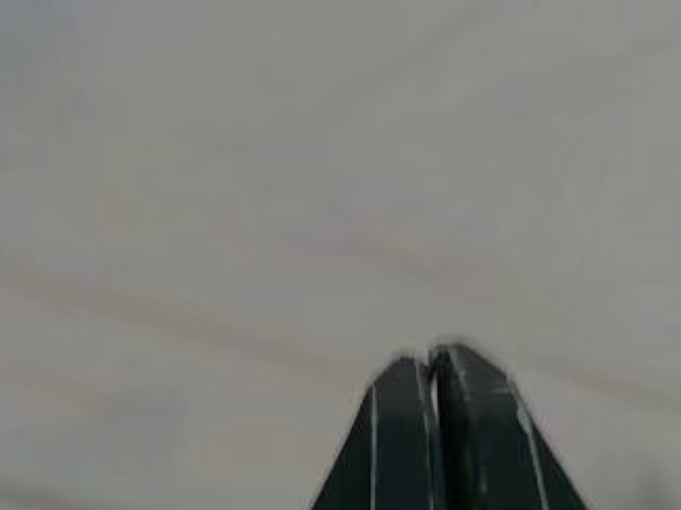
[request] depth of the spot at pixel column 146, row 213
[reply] Roughly 50.5 cm
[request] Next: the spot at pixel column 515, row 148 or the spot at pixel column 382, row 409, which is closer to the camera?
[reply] The spot at pixel column 382, row 409
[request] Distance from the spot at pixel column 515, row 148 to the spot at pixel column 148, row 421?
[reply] Roughly 27.7 cm
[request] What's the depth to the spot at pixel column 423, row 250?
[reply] Roughly 49.7 cm
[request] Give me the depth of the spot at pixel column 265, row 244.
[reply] Roughly 49.7 cm
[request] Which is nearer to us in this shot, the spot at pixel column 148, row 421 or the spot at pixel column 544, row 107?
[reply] The spot at pixel column 148, row 421
